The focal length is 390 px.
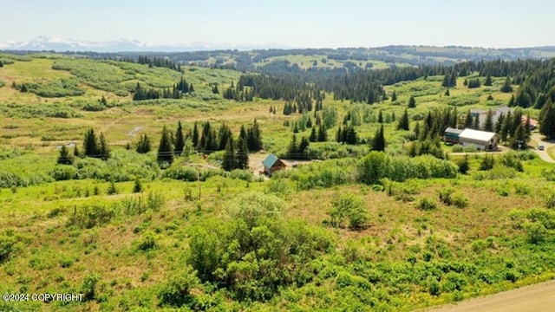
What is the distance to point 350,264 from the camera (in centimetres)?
2692

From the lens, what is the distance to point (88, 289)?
23812 mm

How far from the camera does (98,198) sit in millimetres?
46812

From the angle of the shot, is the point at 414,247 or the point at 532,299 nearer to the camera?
the point at 532,299

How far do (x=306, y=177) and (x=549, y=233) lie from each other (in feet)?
89.0

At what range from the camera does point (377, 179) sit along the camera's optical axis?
51000mm

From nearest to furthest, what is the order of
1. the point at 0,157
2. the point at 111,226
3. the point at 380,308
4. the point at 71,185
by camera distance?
the point at 380,308
the point at 111,226
the point at 71,185
the point at 0,157

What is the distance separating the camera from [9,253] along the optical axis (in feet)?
95.7

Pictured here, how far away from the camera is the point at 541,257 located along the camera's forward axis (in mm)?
27375

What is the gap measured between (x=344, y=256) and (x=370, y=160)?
24412mm

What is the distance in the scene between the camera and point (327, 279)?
2523 cm

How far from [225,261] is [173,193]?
26.7 metres

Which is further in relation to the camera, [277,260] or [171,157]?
[171,157]

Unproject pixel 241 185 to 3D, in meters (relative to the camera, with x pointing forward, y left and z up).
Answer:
(57.19, 5.27, -4.25)

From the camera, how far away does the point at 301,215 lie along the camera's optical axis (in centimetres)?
3741

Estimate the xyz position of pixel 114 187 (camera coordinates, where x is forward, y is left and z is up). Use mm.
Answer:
(52812, 21976, -4278)

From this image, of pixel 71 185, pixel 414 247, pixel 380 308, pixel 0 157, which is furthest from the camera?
pixel 0 157

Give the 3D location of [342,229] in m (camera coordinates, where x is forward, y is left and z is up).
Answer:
(34.03, -5.63, -6.38)

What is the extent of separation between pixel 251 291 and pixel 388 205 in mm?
20851

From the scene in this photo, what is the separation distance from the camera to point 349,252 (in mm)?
28172

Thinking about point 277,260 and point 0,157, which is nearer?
point 277,260

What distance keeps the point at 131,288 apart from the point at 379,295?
15.5m

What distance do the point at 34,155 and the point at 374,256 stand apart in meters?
75.7
